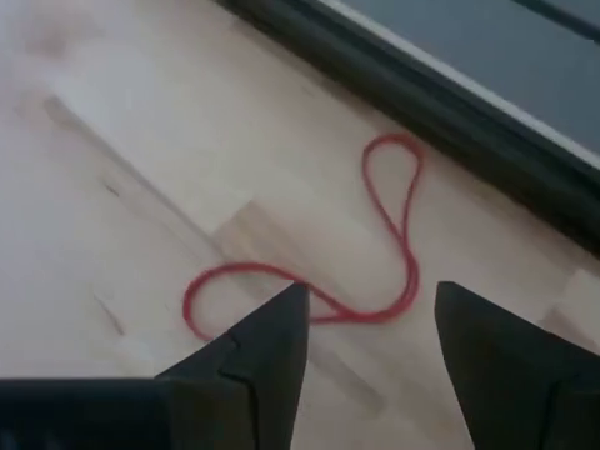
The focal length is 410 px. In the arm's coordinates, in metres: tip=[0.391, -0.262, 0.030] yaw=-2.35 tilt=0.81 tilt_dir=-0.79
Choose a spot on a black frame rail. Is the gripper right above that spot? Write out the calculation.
Black frame rail: at (521, 138)
Spot straight below the gripper: (363, 330)
Error right in the picture ≈ 0.066 m
Error up in the picture ≈ 0.073 m
Picture right, in the arm's axes = (cos(yaw), sin(yaw)) = (cos(-2.35), sin(-2.35)) = (-0.703, -0.711)
Picture up, in the arm's axes = (-sin(yaw), cos(yaw)) = (0.711, -0.703)
Move = error right × picture right + error up × picture up = 0.066 × (-0.703, -0.711) + 0.073 × (0.711, -0.703) = (0.006, -0.098) m
New position = tip + move = (0.391, -0.262) + (0.006, -0.098) = (0.397, -0.360) m
Distance to move = √(0.006² + (-0.098)²) = 0.098 m
Lined up (within 0.02 m)? 0.098 ≥ 0.02, so no
